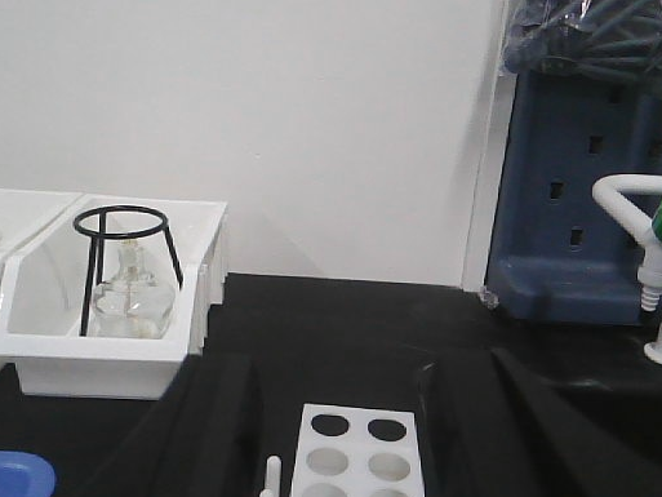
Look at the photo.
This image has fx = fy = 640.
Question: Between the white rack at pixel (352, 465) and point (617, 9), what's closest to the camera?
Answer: The white rack at pixel (352, 465)

